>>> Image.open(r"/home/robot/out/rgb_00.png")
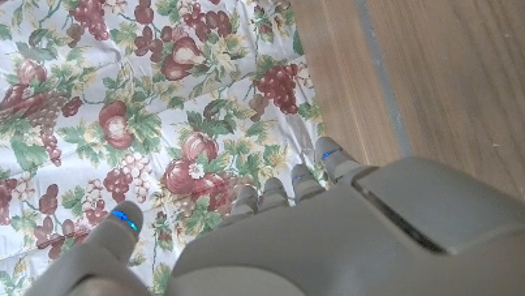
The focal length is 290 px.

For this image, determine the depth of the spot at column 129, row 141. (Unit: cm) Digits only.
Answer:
50.8
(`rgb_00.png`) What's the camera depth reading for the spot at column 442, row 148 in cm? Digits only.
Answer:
21.2
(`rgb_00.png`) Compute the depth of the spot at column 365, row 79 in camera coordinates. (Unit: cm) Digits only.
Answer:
29.7
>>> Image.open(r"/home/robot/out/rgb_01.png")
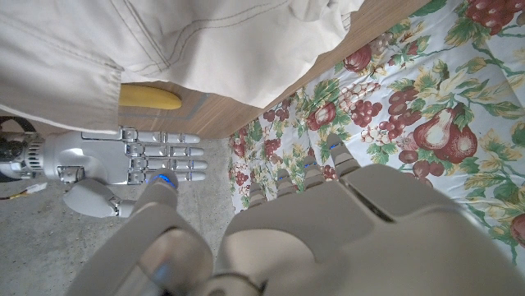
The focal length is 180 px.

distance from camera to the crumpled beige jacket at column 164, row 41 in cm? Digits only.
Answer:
14.5
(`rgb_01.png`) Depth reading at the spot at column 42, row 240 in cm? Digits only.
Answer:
51.4
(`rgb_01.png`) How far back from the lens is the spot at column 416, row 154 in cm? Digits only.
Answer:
37.0
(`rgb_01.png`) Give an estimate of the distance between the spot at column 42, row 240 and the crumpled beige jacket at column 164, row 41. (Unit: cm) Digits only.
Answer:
71.6
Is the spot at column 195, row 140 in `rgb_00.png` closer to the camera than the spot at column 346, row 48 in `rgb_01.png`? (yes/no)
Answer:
No.
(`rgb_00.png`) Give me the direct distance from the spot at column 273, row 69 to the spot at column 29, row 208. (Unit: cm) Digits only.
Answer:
53.7
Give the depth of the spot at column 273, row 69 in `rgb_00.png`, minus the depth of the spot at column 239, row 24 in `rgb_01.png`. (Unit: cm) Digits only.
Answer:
37.6
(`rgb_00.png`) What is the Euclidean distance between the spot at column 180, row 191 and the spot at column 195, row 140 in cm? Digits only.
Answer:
9.5
